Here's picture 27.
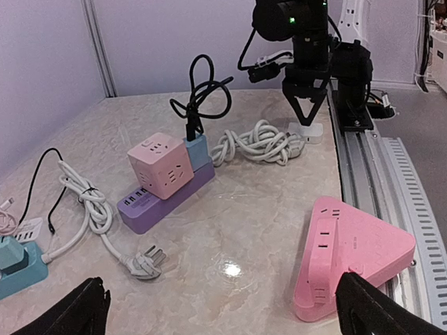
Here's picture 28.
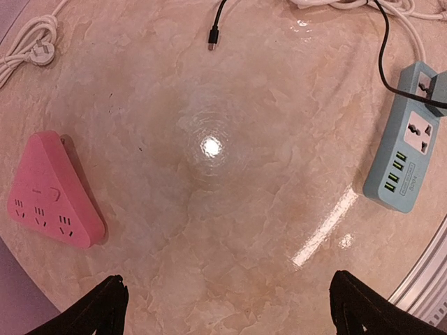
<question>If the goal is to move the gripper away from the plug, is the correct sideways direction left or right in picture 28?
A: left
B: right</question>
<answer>B</answer>
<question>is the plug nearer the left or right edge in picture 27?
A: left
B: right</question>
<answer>A</answer>
